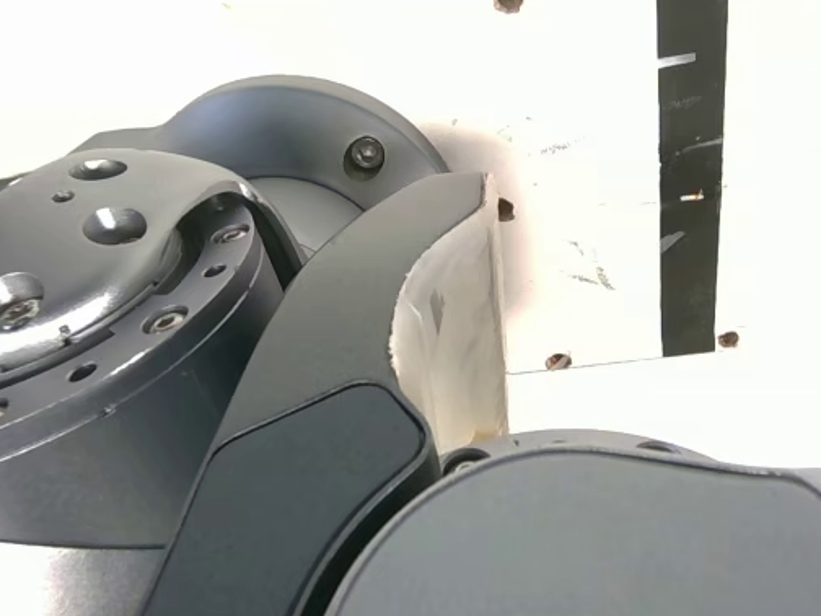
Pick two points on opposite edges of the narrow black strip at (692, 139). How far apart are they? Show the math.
Actual span ≈ 2.0 cm
Opposite edges: (660, 138), (722, 140)
Apparent span = √((722 − 660)² + (140 − 138)²) = 62 px
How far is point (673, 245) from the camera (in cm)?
22.0
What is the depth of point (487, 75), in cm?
18.9
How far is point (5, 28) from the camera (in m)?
0.183
